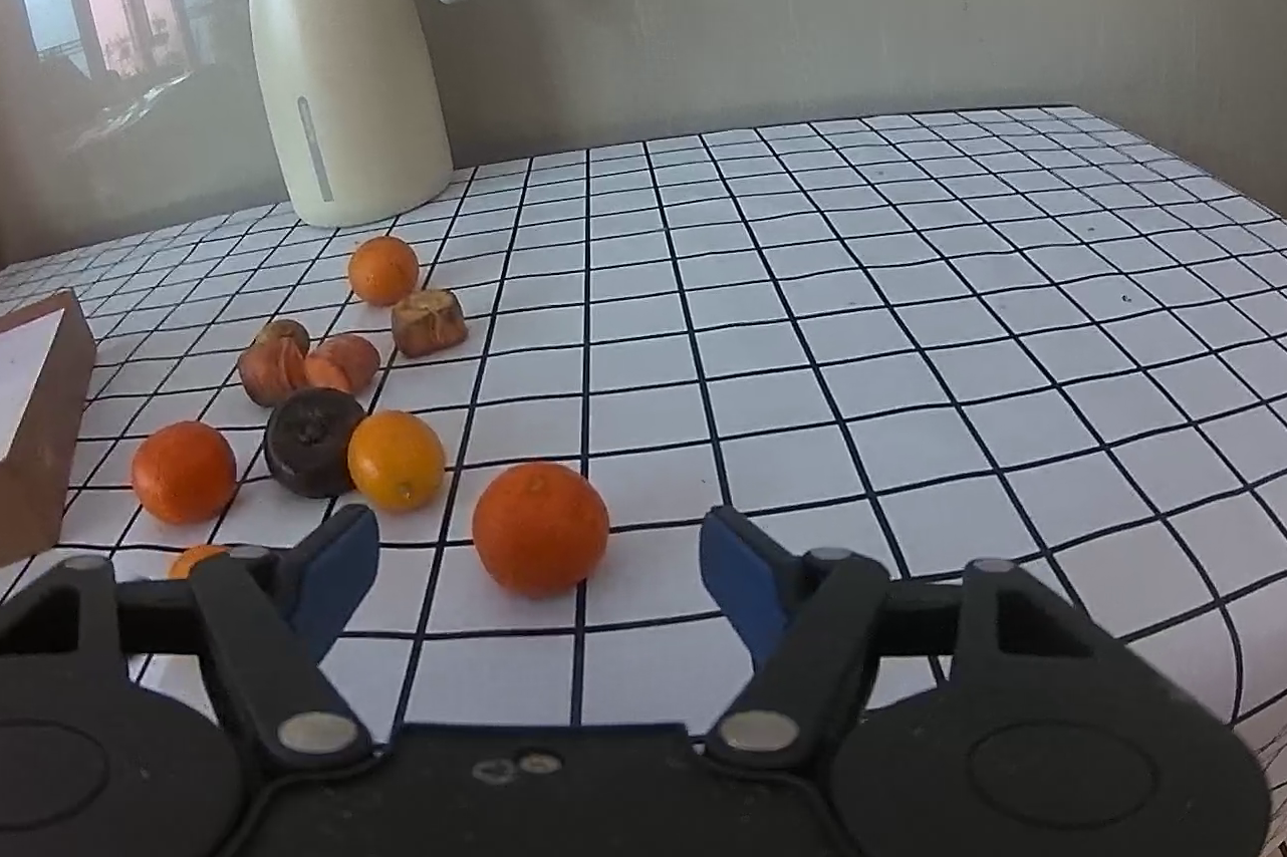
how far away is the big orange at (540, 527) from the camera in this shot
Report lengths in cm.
Maybe 20.1cm.
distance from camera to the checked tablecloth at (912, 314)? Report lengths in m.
The checked tablecloth at (912, 314) sits about 0.306m away.
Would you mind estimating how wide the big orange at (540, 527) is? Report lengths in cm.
Something like 3.9cm.
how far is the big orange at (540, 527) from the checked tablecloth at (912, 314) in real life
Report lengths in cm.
They're about 20.6cm apart.
